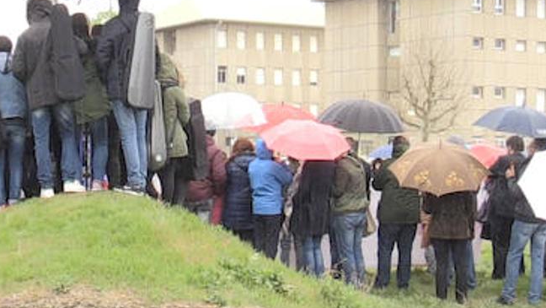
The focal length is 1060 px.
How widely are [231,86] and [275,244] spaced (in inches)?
2391

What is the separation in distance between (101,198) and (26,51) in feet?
5.13

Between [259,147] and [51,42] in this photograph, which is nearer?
[51,42]

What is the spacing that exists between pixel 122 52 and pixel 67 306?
2.95 m

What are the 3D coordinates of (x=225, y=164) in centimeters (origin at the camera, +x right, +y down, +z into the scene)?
(-62, 14, 1387)

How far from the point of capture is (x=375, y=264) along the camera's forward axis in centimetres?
1585

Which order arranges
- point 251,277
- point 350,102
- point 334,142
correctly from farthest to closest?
point 350,102 → point 334,142 → point 251,277

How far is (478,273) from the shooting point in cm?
1614

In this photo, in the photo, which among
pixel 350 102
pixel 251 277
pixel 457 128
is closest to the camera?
pixel 251 277

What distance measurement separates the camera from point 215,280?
890 cm

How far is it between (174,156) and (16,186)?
1.81 m

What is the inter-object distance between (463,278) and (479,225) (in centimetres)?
274

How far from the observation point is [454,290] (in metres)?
14.2

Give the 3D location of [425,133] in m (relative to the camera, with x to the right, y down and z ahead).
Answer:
(7.75, -1.01, 55.42)

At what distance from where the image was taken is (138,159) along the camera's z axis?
10.5 metres

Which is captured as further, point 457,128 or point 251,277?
point 457,128

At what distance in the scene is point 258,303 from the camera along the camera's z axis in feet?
28.9

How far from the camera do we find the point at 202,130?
12245mm

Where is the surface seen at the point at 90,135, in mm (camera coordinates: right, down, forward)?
(-1847, -190, 10660)

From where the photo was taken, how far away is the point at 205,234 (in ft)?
32.3

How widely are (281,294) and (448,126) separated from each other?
4948 centimetres

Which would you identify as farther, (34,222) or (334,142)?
(334,142)

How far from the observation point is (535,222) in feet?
45.3
